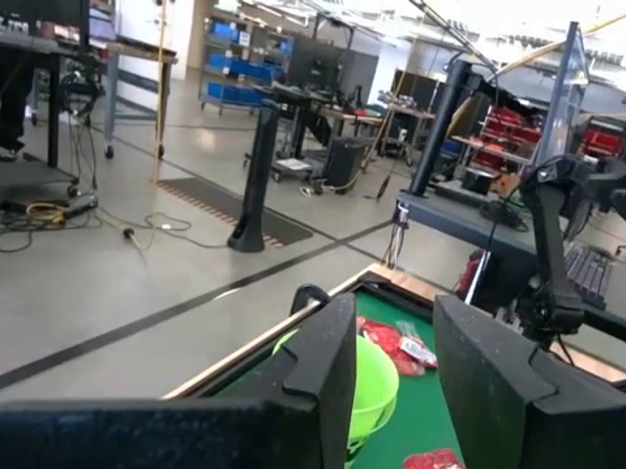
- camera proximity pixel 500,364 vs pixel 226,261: pixel 500,364
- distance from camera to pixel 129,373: 1.73 m
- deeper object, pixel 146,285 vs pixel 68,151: pixel 68,151
